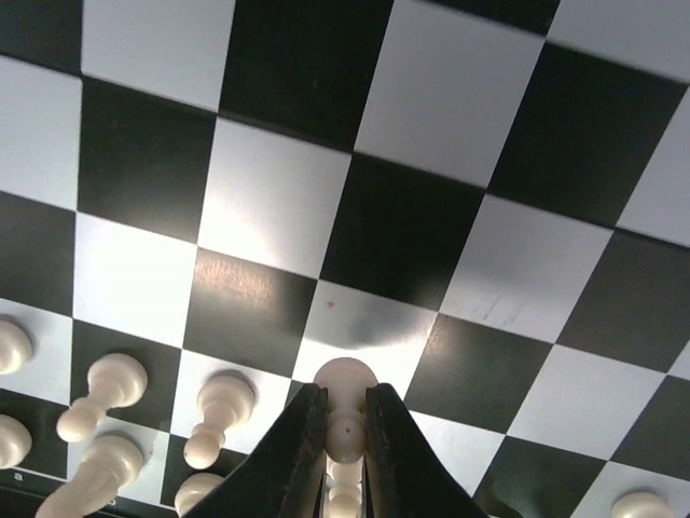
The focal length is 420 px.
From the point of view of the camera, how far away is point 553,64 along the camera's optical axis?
86 millimetres

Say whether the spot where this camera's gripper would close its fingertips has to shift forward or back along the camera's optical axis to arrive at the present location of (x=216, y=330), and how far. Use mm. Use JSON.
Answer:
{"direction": "forward", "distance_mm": 19}

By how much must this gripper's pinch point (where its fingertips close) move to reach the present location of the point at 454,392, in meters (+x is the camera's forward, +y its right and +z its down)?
(0.020, 0.029, 0.003)

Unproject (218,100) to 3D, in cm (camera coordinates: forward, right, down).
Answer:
(9.3, -2.8, -3.5)

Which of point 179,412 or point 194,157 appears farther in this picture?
point 179,412

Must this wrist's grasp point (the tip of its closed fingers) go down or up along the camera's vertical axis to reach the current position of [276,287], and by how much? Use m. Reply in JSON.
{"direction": "up", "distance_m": 0.026}

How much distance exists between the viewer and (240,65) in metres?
0.090

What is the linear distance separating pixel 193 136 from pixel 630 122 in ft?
0.314

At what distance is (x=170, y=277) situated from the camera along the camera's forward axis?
0.109 meters

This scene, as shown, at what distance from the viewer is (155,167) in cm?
10.0

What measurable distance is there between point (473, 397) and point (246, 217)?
0.078 m

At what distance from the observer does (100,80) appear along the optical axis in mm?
94

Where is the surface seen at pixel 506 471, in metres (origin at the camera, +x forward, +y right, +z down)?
(0.124, 0.048, 0.063)

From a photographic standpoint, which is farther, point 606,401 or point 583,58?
point 606,401

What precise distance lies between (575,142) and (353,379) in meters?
0.070

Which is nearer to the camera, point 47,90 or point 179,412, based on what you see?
point 47,90

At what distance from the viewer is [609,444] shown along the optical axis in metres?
0.118

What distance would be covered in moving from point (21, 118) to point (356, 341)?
3.83 inches

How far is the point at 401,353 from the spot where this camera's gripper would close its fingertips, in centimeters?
2.3

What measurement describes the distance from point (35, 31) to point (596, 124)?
0.123 metres

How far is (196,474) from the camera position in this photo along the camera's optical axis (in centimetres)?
13.2

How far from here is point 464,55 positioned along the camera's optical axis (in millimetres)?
87

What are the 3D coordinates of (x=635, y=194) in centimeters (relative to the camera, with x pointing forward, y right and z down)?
(9.4, 6.5, -1.4)

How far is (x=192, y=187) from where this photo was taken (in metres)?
0.101

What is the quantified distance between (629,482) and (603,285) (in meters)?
0.067
